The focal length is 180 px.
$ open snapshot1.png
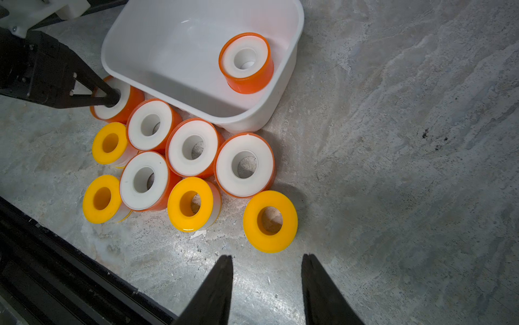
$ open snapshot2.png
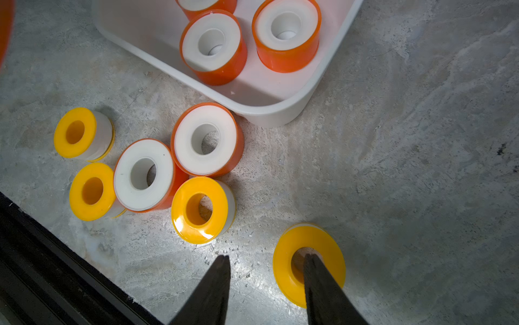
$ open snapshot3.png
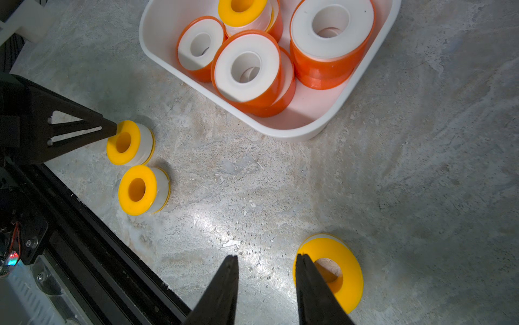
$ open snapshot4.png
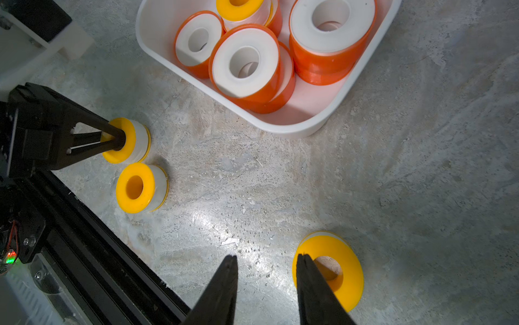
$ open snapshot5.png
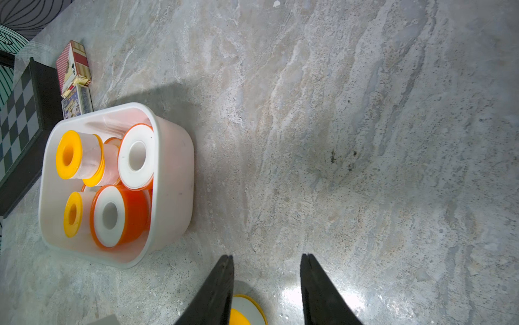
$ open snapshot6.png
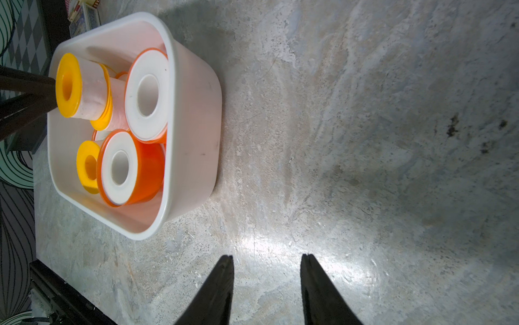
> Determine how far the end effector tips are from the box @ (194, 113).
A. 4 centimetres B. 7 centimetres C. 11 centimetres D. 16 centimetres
C
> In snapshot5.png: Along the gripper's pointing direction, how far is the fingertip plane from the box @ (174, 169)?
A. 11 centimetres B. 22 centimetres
A
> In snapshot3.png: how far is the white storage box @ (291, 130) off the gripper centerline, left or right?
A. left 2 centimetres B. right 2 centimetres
B
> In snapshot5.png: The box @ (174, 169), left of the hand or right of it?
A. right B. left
B
